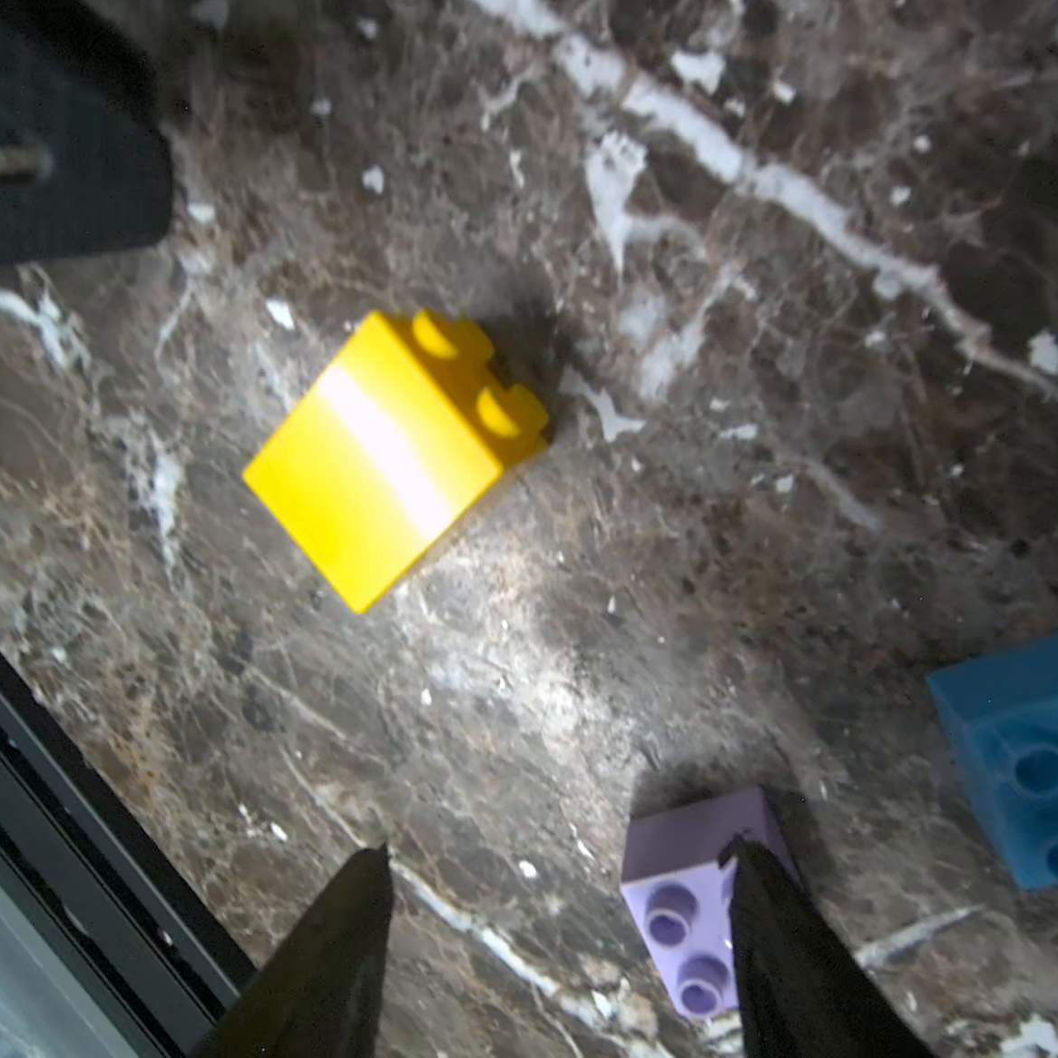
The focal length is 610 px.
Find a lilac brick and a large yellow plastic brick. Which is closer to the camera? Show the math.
Lilac brick: pixel (676, 889), depth ≈ 12.3 cm
Large yellow plastic brick: pixel (404, 432), depth ≈ 10.0 cm
Comparison: 10.0 < 12.3
Closer: large yellow plastic brick
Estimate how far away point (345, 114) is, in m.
0.121
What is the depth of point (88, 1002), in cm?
20.6
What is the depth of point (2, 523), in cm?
16.8
